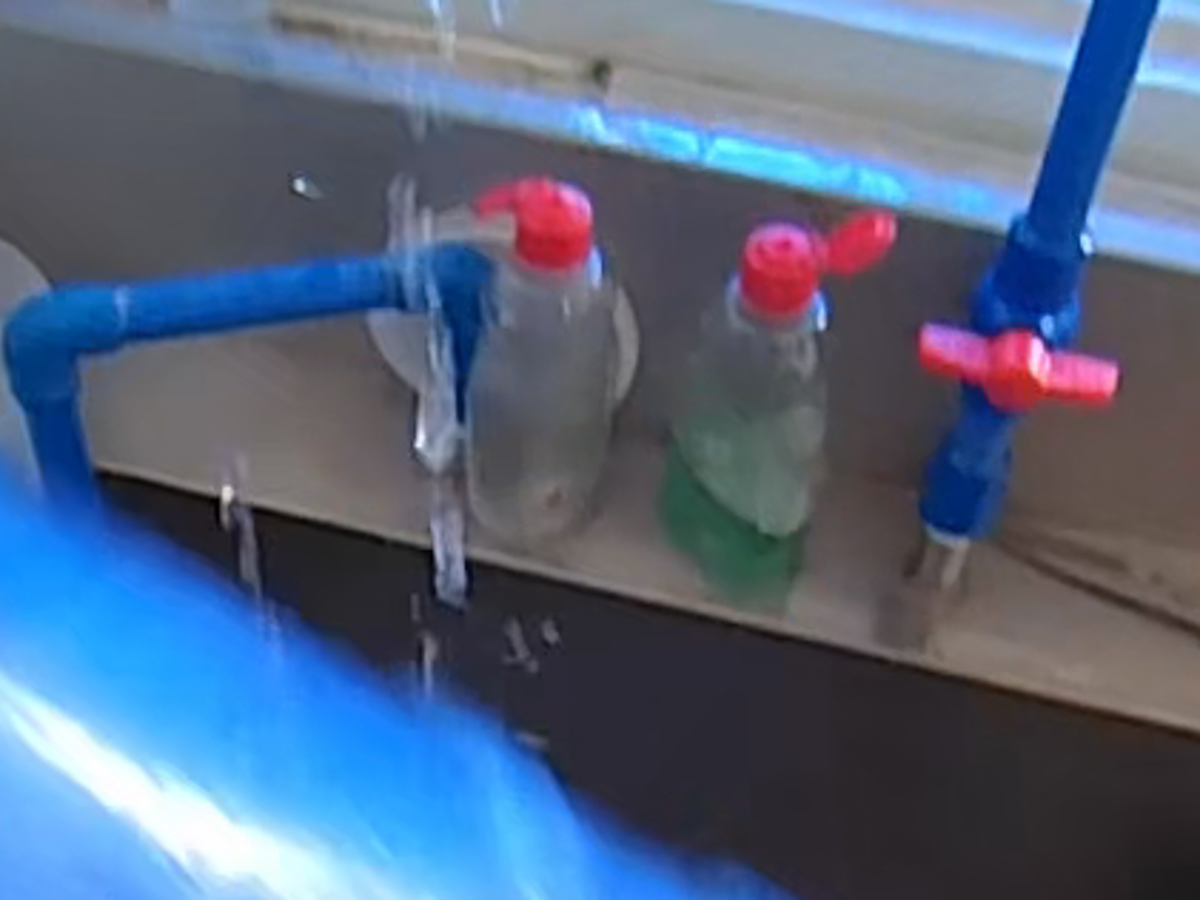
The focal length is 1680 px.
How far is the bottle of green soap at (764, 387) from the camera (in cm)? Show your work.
Edge pixels: (865, 210), (749, 609)
Physical size ~ 16.0 cm
Size in pixels = sqrt((865 - 749)**2 + (609 - 210)**2) = 416 px
Depth = focal length * physical size / size in pixels = 1680 * 16.0 / 416 = 64.6 cm
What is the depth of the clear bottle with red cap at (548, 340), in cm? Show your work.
Edge pixels: (550, 179), (531, 548)
Physical size ~ 14.4 cm
Size in pixels = sqrt((550 - 531)**2 + (548 - 179)**2) = 369 px
Depth = focal length * physical size / size in pixels = 1680 * 14.4 / 369 = 65.6 cm
